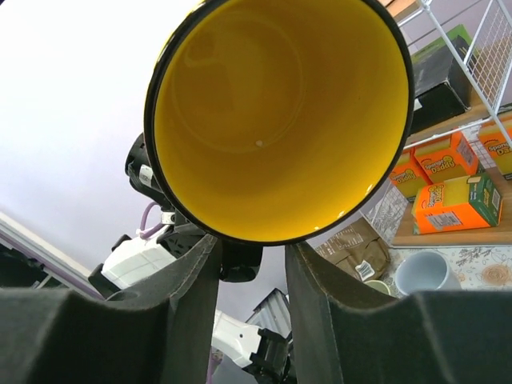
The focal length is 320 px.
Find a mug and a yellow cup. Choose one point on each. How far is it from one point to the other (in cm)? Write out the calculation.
Mug: at (426, 271), depth ~ 51.4 cm
Yellow cup: at (278, 115), depth ~ 14.0 cm
Difference in the image plane ~ 31.4 cm
Depth difference = 51.4 - 14.0 = 37.4 cm
Straight-line distance = sqrt(difference in the image plane**2 + depth difference**2) = sqrt(31.4**2 + 37.4**2) = 48.8 cm
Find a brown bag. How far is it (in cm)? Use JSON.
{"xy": [356, 250], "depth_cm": 72.5}
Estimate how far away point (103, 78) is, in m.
0.717
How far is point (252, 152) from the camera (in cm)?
14.2
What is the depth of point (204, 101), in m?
0.130
